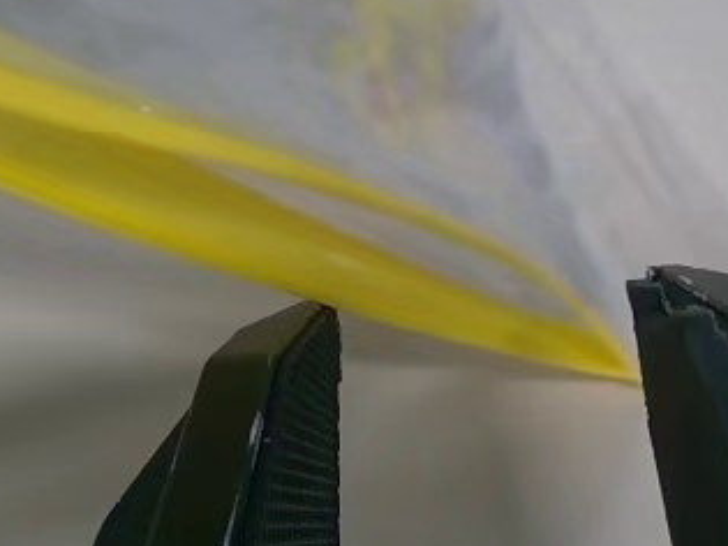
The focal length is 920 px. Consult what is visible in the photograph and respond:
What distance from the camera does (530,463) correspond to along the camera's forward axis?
13.2cm

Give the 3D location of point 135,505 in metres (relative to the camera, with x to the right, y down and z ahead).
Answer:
(-0.018, 0.018, 0.074)

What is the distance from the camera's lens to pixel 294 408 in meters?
0.083

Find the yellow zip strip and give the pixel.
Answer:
[93,186]

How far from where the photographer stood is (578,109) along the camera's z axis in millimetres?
204

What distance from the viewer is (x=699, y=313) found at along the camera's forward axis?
0.077 m

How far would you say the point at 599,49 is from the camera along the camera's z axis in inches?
8.74

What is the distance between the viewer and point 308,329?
3.78 inches

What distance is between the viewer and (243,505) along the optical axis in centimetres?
6.8

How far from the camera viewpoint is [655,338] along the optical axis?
0.091 metres
